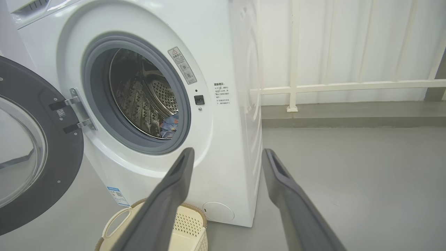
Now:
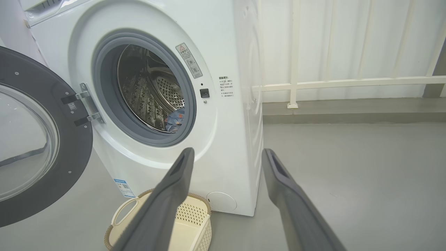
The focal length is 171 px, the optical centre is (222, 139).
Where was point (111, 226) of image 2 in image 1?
[102, 238]
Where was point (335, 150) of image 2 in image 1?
[336, 155]
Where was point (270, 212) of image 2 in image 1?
[269, 222]
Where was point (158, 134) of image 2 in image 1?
[152, 140]
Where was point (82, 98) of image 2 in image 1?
[72, 104]
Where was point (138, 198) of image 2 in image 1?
[131, 208]
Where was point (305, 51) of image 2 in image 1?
[305, 54]
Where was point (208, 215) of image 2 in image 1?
[204, 228]
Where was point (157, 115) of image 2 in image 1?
[153, 119]
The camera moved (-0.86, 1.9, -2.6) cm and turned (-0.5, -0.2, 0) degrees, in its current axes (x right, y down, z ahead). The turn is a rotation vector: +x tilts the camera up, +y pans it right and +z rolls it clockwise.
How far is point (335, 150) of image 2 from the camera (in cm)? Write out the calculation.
Match in image 1: (336, 155)
Lens distortion: small
With the camera's turn undone = (336, 155) rotated by (0.5, 0.2, 0) degrees = (337, 154)
Disparity in y = 154 − 150 = 4 px, too small to triangulate
Estimated depth ≈ 87.8 cm
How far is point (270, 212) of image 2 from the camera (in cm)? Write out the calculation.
Match in image 1: (269, 222)
Lens distortion: small
With the camera's turn undone = (269, 222) rotated by (0.5, 0.2, 0) degrees = (269, 220)
Disparity in y = 220 − 212 = 8 px, too small to triangulate
Estimated depth ≈ 62.9 cm
